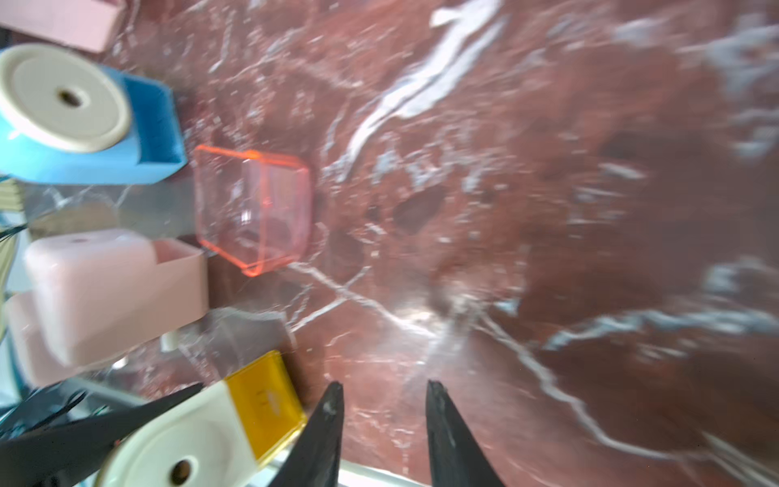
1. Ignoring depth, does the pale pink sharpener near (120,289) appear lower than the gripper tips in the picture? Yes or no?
No.
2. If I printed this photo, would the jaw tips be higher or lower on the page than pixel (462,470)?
Higher.
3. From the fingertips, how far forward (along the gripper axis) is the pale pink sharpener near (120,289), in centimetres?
Roughly 7.0 cm.
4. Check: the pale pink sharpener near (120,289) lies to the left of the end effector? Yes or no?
Yes.
